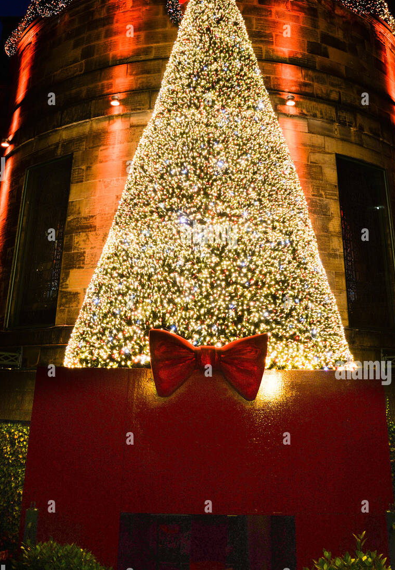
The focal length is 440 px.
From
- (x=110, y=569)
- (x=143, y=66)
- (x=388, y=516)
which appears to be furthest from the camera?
(x=143, y=66)

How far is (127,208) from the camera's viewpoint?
25.5 ft

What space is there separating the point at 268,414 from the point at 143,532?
4555 mm

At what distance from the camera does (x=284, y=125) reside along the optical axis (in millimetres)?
11865

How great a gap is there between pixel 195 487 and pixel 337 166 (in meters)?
9.92

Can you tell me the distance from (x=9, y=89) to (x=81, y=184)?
7636mm

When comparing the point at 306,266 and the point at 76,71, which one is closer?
the point at 306,266

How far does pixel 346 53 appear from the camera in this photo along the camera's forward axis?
13.2 metres

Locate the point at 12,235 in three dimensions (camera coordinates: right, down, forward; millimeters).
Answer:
(-5464, -1465, 13218)

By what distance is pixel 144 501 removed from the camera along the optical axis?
6.55 metres

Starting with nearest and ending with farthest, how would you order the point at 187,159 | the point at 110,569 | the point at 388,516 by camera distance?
the point at 110,569
the point at 187,159
the point at 388,516

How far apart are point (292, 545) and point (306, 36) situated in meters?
13.2

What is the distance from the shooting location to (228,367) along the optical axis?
21.7 ft

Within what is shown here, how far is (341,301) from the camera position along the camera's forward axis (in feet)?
36.5

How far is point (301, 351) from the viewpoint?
23.0ft

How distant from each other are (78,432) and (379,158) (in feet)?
37.1

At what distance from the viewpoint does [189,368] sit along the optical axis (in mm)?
6586

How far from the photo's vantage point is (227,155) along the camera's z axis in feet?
24.5

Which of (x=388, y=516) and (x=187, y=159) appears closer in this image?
(x=187, y=159)

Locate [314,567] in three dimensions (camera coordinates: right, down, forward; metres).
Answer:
(1.61, 3.87, 6.27)

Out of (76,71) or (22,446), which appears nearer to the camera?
(22,446)

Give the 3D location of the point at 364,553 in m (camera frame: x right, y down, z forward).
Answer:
(2.30, 3.69, 6.27)

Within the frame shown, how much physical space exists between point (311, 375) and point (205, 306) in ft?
6.42
